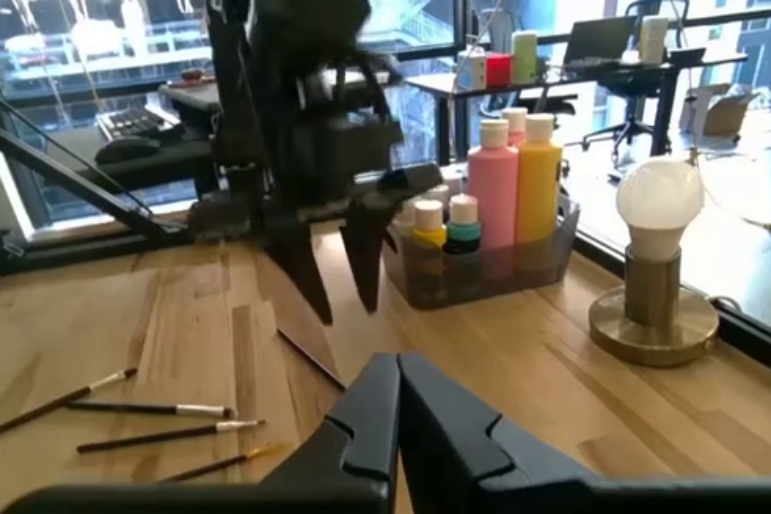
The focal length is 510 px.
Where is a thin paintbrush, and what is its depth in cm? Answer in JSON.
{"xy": [127, 374], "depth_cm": 46.0}
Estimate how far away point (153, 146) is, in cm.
101.8
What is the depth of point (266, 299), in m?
0.569
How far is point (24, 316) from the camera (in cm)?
58.4
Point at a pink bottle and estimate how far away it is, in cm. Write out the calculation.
Pixel: (493, 159)
Opposite edges: (489, 249), (495, 120)
Size in the image = √((495 − 489)² + (249 − 120)²) = 129 px
Actual size ≈ 12.6 cm
Depth = focal length × actual size ÷ size in the image = 510 × 12.6 ÷ 129 = 49.8 cm
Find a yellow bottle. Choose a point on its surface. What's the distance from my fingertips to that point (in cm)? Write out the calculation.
Where the fingertips would meet: at (405, 369), depth ≈ 10.9 cm
Yellow bottle: at (539, 150), depth ≈ 49.7 cm
Forward = object depth − fingertip depth = 49.7 − 10.9 = 38.8 cm
Right of the fingertips ≈ 16.9 cm
Down from the fingertips ≈ -14.8 cm
Distance = √(forward² + right² + down²) = √(38.8² + 16.9² + (-14.8)²) = 44.8 cm
